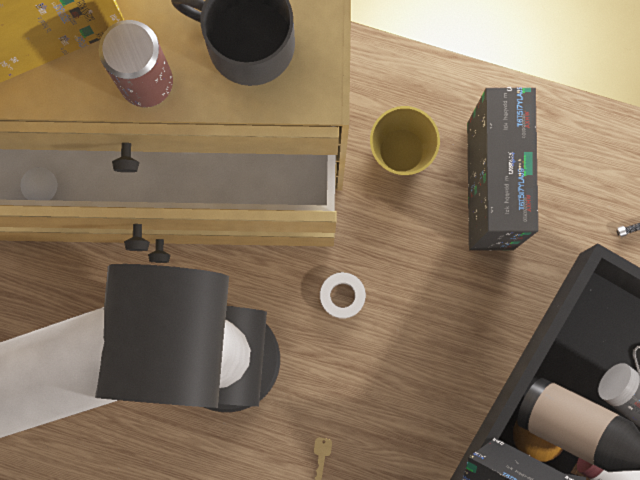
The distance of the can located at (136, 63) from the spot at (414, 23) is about 137 centimeters.
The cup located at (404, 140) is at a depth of 184 centimeters.
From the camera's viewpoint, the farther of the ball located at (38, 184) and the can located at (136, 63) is the ball.
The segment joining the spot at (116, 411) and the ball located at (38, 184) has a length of 37 centimeters.
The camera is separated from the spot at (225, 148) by 148 centimeters.
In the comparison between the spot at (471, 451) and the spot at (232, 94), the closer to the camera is the spot at (232, 94).
